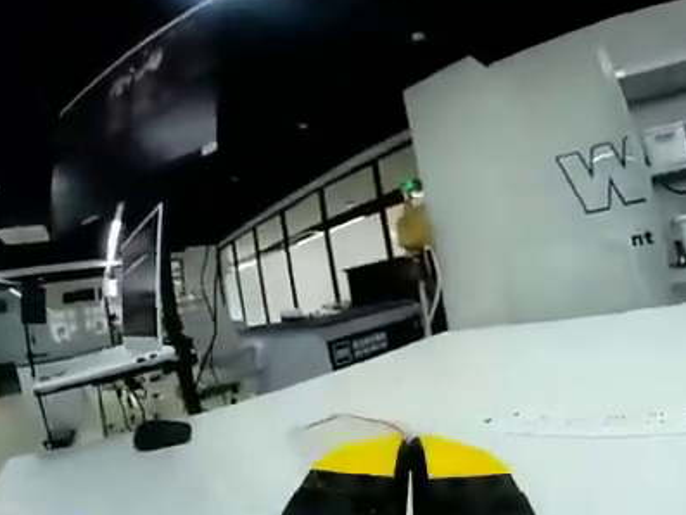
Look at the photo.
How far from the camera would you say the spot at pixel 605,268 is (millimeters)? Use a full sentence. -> The distance from the camera to the spot at pixel 605,268 is 916 millimeters.
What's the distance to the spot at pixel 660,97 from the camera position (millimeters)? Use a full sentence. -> The z-distance from the camera to the spot at pixel 660,97 is 1552 millimeters.
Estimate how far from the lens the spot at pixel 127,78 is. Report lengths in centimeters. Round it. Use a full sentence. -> Measured from the camera, the spot at pixel 127,78 is 62 centimeters away.
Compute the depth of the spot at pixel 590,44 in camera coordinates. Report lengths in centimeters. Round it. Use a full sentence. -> The depth of the spot at pixel 590,44 is 190 centimeters.
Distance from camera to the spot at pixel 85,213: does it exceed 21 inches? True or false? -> true
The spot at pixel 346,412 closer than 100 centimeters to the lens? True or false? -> true
